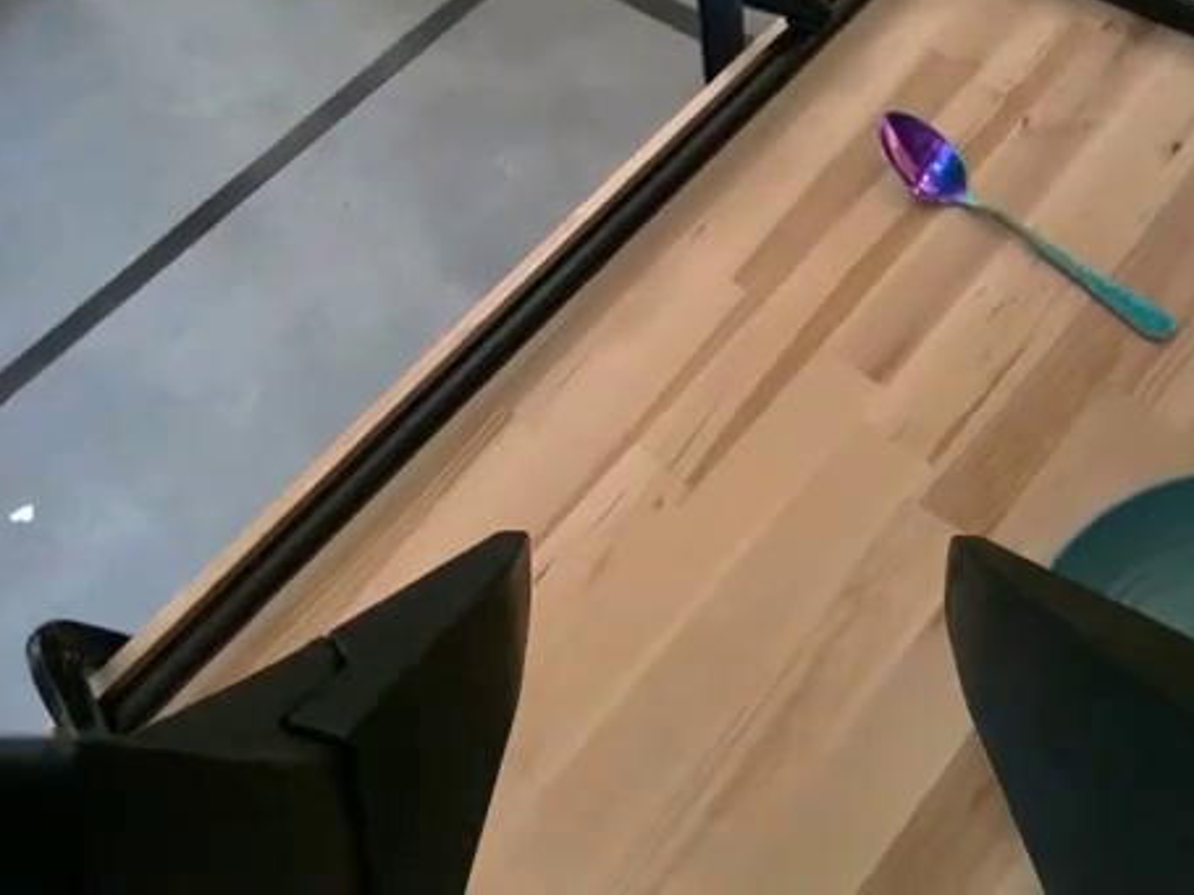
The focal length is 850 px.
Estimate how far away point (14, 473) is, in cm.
164.3
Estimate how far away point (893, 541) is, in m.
0.427
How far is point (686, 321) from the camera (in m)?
0.498
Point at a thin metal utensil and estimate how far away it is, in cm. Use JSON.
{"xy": [919, 150], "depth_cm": 51.4}
